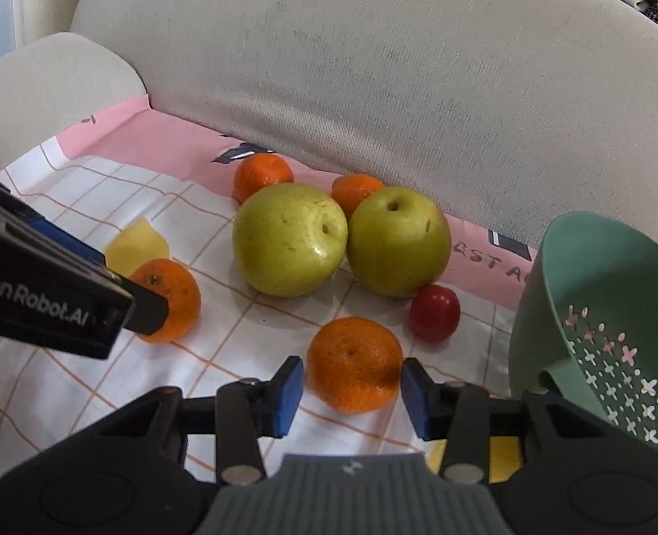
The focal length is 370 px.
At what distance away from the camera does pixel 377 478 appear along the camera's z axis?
5.3 cm

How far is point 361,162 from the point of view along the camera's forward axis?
13.99 inches

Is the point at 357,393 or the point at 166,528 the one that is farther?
the point at 357,393

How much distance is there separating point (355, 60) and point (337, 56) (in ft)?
0.058

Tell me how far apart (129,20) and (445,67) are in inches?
16.13

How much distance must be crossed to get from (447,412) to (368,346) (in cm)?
5.7

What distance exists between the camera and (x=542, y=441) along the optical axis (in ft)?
0.197

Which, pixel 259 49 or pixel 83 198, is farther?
pixel 259 49

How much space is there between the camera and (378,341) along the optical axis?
154 millimetres

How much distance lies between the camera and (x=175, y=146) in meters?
0.333

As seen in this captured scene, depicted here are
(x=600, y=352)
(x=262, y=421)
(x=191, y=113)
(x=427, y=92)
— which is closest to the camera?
(x=262, y=421)

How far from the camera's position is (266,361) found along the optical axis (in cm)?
19.5

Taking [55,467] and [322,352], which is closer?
[55,467]

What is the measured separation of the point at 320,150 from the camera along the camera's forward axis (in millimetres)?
364

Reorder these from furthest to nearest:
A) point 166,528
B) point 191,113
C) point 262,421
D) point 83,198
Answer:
point 191,113, point 83,198, point 262,421, point 166,528

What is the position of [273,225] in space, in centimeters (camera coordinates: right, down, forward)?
(-2.8, -2.1, 18.8)

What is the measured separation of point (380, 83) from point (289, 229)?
21.1 cm

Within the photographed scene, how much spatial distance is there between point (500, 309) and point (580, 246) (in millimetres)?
72

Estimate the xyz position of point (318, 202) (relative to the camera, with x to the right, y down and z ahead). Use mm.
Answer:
(-6, -33, 196)

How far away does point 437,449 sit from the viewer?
17.0cm

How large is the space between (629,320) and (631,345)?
21mm

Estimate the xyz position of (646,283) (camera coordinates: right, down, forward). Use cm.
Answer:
(23.6, 1.1, 21.0)

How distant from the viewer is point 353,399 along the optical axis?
0.150 meters
